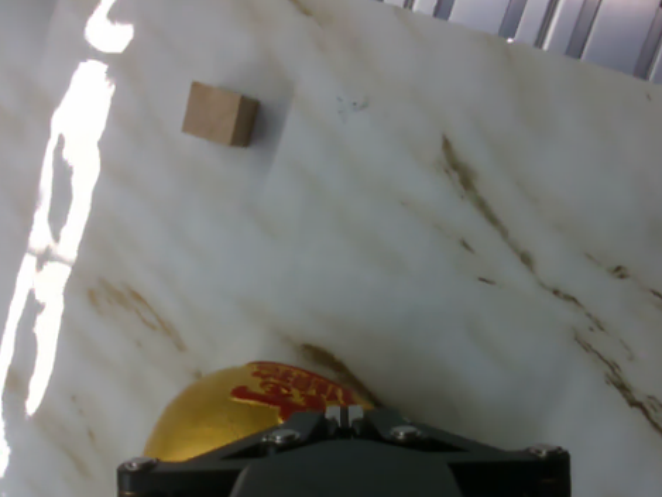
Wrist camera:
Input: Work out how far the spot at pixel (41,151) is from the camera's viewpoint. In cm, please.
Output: 42 centimeters.
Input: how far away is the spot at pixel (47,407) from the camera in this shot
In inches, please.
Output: 17 inches.
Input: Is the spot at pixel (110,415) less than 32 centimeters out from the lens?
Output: Nope.
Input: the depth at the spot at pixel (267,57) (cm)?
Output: 39 centimeters.
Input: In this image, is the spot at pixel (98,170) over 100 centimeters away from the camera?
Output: Nope.
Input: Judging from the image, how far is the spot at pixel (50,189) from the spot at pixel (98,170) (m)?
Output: 0.04 meters.
